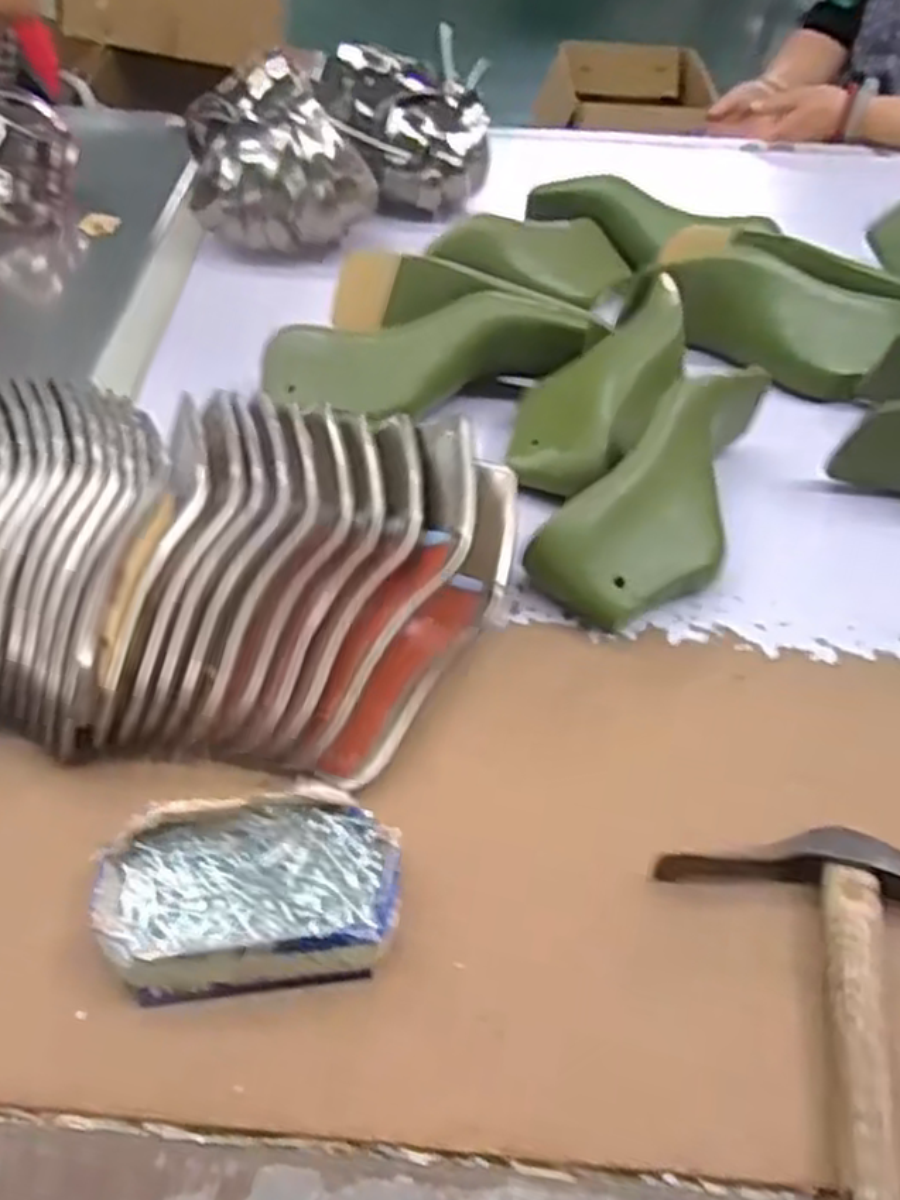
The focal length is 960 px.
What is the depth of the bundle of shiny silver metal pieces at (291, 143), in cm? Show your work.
Opposite edges: (226, 76), (333, 248)
Real size ≈ 19.2 cm
Size in pixels = √((333 − 226)² + (248 − 76)²) = 203 px
Distance from the camera = focal length × real size / size in pixels = 960 × 19.2 / 203 = 90.8 cm
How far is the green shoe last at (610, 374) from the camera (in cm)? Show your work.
Opposite edges: (509, 466), (683, 311)
Real size ≈ 16.5 cm
Size in pixels = √((683 − 509)² + (466 − 311)²) = 233 px
Distance from the camera = focal length × real size / size in pixels = 960 × 16.5 / 233 = 68.0 cm
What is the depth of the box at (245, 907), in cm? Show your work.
Opposite edges: (90, 909), (400, 875)
Real size ≈ 13.8 cm
Size in pixels = √((400 − 90)² + (909 − 875)²) = 312 px
Distance from the camera = focal length × real size / size in pixels = 960 × 13.8 / 312 = 42.5 cm
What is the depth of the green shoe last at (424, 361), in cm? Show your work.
Opposite edges: (259, 385), (589, 326)
Real size ≈ 23.8 cm
Size in pixels = √((589 − 259)² + (385 − 326)²) = 335 px
Distance from the camera = focal length × real size / size in pixels = 960 × 23.8 / 335 = 68.2 cm
